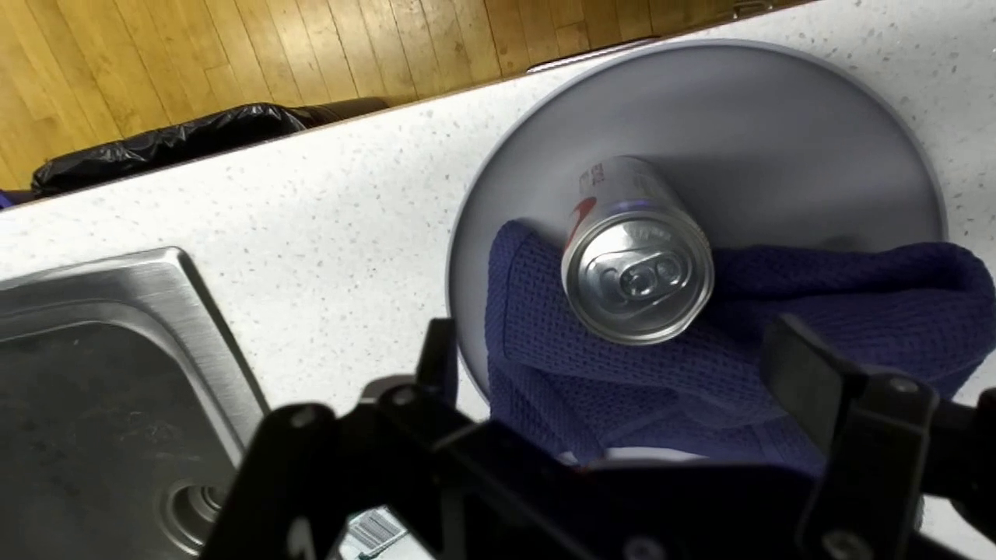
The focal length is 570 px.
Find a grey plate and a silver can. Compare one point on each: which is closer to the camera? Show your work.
Grey plate: at (780, 146), depth: about 28.8 cm
Silver can: at (638, 274), depth: about 21.1 cm
Compare the depths: 21.1 < 28.8
Closer: silver can
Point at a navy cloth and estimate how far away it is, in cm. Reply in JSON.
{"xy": [593, 395], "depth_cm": 35.0}
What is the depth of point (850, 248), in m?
0.307
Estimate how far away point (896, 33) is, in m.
0.270
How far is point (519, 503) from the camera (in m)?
0.079
